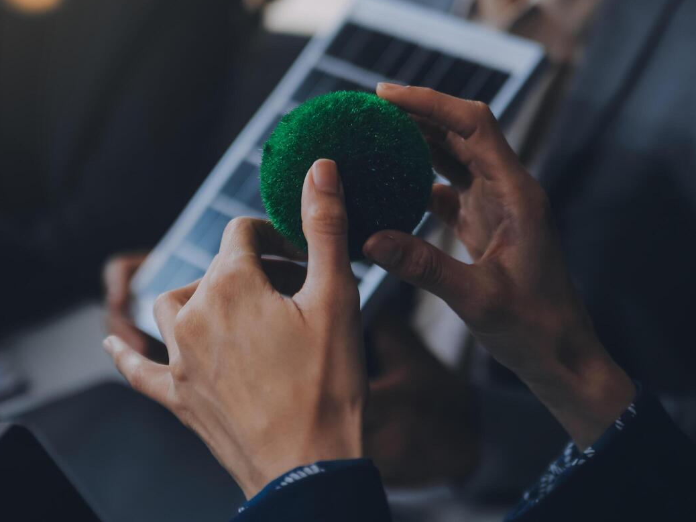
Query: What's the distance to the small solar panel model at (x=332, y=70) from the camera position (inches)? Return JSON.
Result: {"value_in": 23.0}
